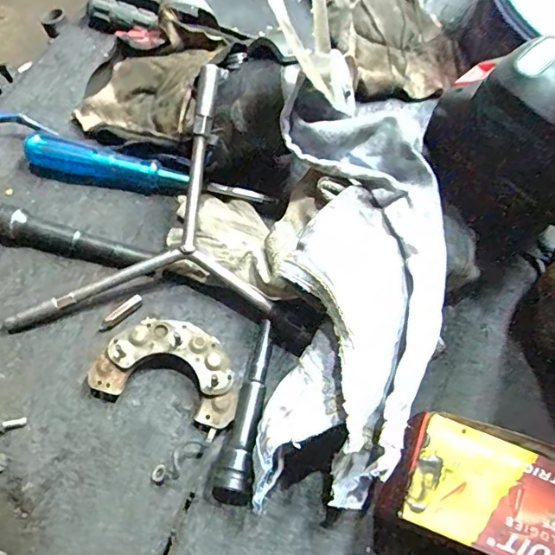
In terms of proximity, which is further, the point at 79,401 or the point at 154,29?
the point at 154,29

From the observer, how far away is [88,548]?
297 mm

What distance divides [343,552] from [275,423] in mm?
100

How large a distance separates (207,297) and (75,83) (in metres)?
0.237

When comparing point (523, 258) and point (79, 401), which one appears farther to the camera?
point (523, 258)

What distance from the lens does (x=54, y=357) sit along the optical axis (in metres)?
0.344

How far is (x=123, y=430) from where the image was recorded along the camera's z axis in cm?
32.5

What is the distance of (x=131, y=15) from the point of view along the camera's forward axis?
0.459 metres

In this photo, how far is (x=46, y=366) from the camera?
0.341 metres

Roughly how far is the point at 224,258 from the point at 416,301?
0.463 feet

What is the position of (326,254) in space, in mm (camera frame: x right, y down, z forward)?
(30, -14, 310)

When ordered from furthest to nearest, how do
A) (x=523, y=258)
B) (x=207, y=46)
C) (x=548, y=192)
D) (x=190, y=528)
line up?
(x=207, y=46) > (x=523, y=258) > (x=548, y=192) > (x=190, y=528)

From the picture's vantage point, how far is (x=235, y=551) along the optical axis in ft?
0.999

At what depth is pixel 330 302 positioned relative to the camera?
0.292 metres

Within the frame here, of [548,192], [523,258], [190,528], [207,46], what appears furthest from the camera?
[207,46]

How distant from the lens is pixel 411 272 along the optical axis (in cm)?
30.2

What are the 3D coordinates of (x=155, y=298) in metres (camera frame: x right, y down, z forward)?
(-0.089, 0.015, 0.366)

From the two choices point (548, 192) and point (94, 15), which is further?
point (94, 15)

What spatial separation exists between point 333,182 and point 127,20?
0.879 feet

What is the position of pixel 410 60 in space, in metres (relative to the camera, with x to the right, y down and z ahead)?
(0.124, -0.203, 0.471)

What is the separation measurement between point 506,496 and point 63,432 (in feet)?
0.871

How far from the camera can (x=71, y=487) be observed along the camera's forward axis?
0.310 meters

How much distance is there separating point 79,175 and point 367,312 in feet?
0.849
